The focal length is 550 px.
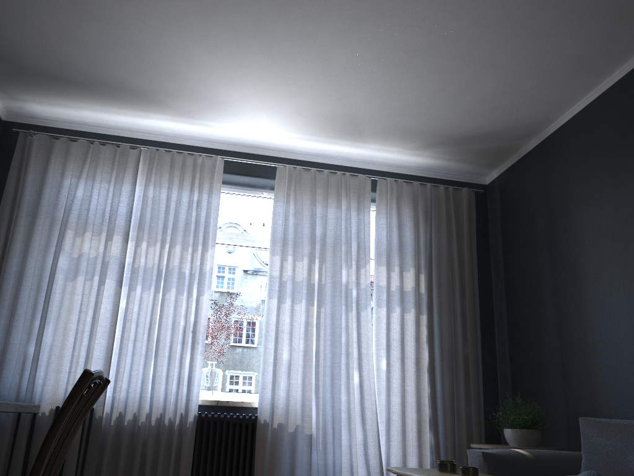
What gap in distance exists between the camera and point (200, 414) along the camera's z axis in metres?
3.99

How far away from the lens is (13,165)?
4.19 metres

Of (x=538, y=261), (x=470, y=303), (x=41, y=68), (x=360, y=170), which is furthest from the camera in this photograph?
(x=360, y=170)

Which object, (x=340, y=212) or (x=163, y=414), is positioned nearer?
(x=163, y=414)

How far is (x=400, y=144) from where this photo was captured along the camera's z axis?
470cm

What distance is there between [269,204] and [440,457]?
8.35ft

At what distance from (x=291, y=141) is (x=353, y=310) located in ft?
5.03

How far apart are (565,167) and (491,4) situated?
1.53m

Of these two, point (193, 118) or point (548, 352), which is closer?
point (548, 352)

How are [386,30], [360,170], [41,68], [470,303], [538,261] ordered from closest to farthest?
[386,30], [41,68], [538,261], [470,303], [360,170]

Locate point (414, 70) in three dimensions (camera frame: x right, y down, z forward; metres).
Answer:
(0.66, -1.19, 3.72)

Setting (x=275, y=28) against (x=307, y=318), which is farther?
(x=307, y=318)

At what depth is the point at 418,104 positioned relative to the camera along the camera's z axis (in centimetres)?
411

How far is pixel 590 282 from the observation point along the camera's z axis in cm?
371

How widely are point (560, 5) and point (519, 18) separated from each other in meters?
0.22

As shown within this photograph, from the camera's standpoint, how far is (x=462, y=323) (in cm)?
455

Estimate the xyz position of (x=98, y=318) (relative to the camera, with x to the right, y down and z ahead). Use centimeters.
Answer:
(-159, 52, 401)

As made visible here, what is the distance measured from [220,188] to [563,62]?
2.68 meters

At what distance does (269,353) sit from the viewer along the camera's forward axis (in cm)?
419

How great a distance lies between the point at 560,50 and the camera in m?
3.47

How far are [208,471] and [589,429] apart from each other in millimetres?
2501

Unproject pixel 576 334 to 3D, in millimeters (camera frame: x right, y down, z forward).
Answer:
(1795, 609, 3795)

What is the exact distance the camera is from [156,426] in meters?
3.89
